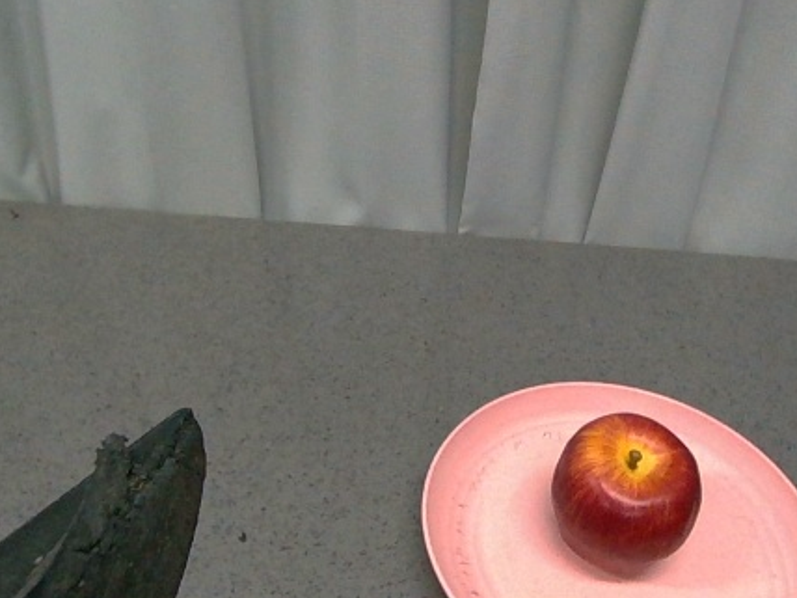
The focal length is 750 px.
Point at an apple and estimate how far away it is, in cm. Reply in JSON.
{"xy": [624, 490], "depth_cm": 37.9}
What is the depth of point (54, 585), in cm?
6.7
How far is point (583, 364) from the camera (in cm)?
57.9
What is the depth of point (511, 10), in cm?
62.2
